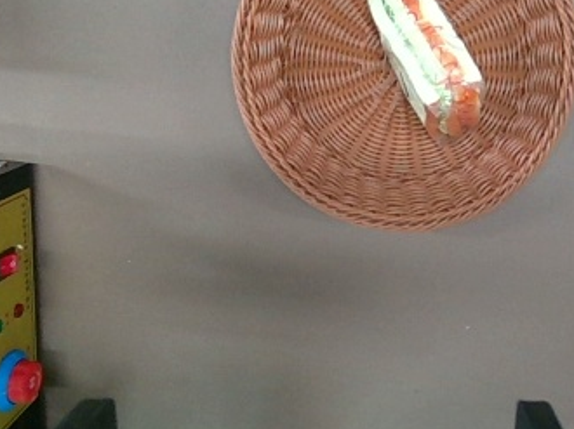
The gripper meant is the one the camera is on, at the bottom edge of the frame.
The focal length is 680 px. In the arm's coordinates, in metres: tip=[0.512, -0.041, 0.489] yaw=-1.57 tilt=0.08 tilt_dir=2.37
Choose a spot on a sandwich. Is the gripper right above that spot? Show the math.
Sandwich: pixel (427, 49)
Where the gripper would land: (385, 136)
Offset right in the picture: about 0.035 m
Offset up in the picture: about 0.080 m
Picture right, in the arm's axes = (cos(yaw), sin(yaw)) = (cos(-1.57), sin(-1.57)) = (0.001, -1.000)
Picture up, in the arm's axes = (-sin(yaw), cos(yaw)) = (1.000, 0.001)
Move = offset right * picture right + offset up * picture up = 0.035 * (0.001, -1.000) + 0.080 * (1.000, 0.001) = (0.080, -0.035) m
Target = tip + move = (0.512, -0.041) + (0.080, -0.035) = (0.592, -0.076) m
Length of the move = sqrt(0.080^2 + (-0.035)^2) = 0.087 m
Lined up (within 0.02 m)? 0.087 >= 0.02, so no
